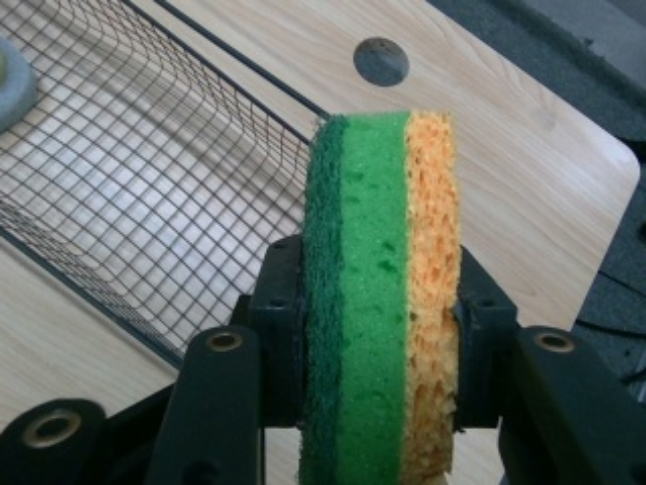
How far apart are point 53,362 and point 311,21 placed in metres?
0.324

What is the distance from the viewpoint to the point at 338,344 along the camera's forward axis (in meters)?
0.071

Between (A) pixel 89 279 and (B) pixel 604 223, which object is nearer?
(A) pixel 89 279

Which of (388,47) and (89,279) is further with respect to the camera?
(388,47)

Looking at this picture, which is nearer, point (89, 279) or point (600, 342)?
point (89, 279)

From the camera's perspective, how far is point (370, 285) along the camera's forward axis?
0.072m

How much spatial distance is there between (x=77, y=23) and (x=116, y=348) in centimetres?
24.6

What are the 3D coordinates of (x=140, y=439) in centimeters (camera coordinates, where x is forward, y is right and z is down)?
(6.7, -2.8, 3.0)

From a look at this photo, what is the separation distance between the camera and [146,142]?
0.320 meters

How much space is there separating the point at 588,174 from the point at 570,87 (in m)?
0.951

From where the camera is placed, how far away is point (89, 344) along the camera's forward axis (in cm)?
28.2

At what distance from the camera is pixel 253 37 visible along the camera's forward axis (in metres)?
0.359

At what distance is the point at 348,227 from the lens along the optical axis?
0.073 m

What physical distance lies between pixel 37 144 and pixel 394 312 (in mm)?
327

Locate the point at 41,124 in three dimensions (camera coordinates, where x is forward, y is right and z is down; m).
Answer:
(0.312, -0.200, -0.084)

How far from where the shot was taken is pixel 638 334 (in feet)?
3.386

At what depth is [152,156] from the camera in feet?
1.041

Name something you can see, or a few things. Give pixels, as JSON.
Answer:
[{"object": "black wire basket", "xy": [152, 203]}]
